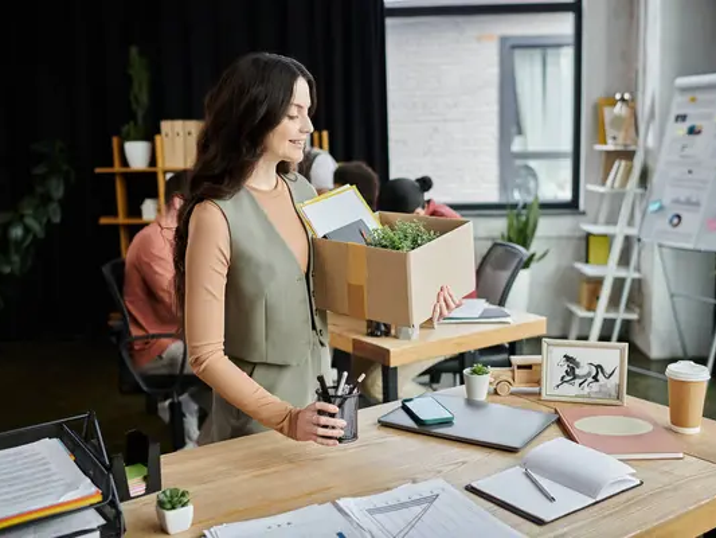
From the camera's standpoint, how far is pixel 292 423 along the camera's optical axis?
150 centimetres

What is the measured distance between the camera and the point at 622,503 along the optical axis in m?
1.29

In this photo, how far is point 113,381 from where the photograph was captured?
4.83 m

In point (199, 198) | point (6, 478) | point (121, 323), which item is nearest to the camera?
point (6, 478)

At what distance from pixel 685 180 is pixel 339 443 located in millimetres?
3193

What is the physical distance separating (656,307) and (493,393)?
130 inches

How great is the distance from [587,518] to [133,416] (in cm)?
333

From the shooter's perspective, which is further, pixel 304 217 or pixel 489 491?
pixel 304 217

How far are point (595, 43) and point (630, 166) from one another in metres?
0.92

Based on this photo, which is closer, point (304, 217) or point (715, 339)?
point (304, 217)

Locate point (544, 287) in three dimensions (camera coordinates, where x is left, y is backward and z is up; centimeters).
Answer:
(-127, -555, -12)

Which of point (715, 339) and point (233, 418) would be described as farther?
point (715, 339)

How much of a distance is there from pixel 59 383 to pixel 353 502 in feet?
12.8

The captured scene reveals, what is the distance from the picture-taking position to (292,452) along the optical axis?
60.5 inches

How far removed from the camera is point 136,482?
54.1 inches

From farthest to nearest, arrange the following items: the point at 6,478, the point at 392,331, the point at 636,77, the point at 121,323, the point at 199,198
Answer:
1. the point at 636,77
2. the point at 121,323
3. the point at 392,331
4. the point at 199,198
5. the point at 6,478

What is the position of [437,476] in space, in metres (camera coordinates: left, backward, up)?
(-0.14, -1.40, -0.36)

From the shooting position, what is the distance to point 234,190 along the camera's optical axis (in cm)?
161

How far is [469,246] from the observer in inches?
66.6

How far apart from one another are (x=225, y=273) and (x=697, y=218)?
122 inches

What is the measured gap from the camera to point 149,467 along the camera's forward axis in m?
1.36

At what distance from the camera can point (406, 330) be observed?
8.63ft

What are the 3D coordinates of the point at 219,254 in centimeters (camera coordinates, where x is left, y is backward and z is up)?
(27, -156, 3)
